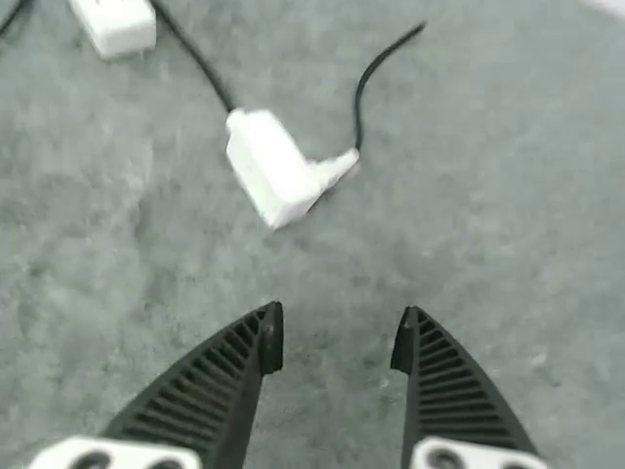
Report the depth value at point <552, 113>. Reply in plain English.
The depth at point <552, 113> is 309 millimeters.

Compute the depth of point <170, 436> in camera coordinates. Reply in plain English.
Point <170, 436> appears at a camera distance of 77 millimeters.

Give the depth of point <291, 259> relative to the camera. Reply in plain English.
From where the picture was taken, point <291, 259> is about 206 millimeters away.

